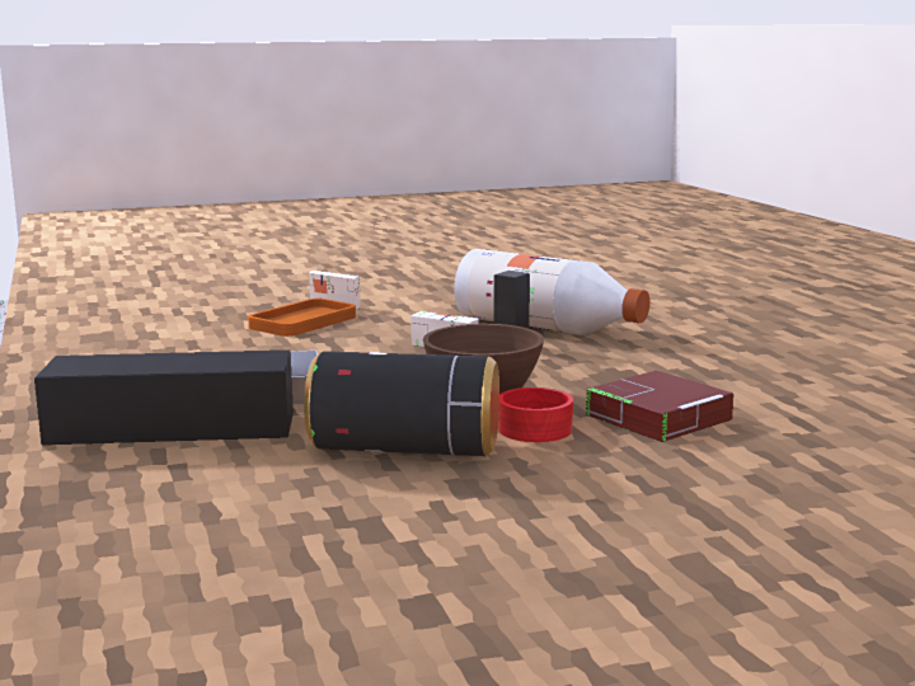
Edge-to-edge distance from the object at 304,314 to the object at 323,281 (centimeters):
1.6
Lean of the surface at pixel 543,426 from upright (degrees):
1
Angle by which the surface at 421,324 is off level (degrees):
89
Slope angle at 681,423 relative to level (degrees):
90
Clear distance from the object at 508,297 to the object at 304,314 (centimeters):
17.2
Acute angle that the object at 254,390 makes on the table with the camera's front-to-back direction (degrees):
86
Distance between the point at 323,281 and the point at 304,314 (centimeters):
6.0
